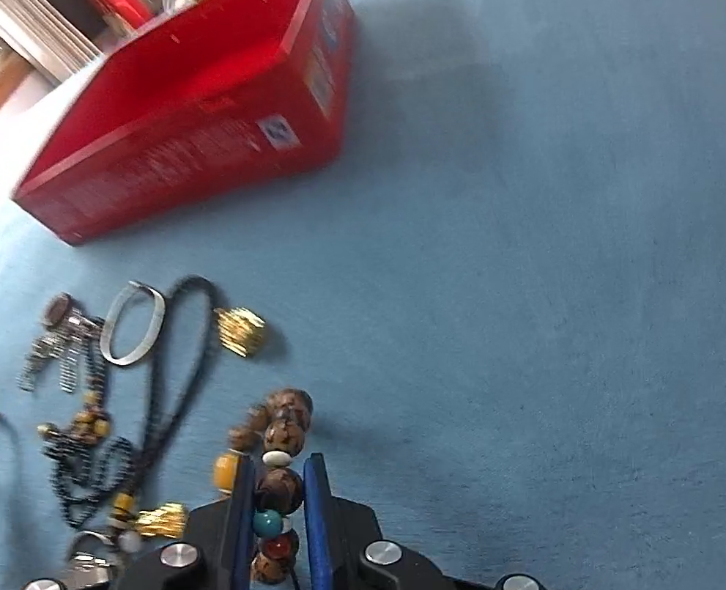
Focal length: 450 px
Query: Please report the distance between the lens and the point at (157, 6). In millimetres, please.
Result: 2051 millimetres.
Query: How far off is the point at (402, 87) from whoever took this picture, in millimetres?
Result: 260 millimetres.
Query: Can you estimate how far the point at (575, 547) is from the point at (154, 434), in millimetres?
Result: 186 millimetres.
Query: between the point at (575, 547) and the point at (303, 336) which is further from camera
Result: The point at (303, 336).
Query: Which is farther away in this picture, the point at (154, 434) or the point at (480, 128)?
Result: The point at (480, 128).
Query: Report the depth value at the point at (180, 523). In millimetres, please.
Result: 154 millimetres.
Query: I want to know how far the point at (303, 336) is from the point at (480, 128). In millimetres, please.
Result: 141 millimetres.
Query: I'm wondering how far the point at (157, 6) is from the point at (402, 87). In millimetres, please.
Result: 2659 millimetres.
